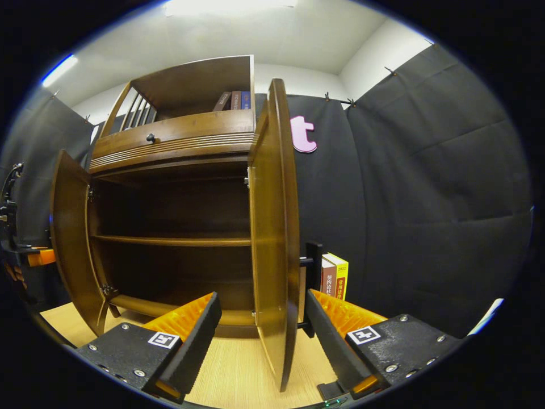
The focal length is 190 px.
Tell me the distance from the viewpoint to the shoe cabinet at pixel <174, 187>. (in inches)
31.1
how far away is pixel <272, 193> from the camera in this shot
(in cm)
17.8
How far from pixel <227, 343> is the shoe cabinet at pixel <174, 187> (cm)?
78.9
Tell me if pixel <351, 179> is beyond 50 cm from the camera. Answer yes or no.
Yes
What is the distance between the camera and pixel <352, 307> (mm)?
100
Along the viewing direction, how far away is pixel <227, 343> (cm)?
40.0
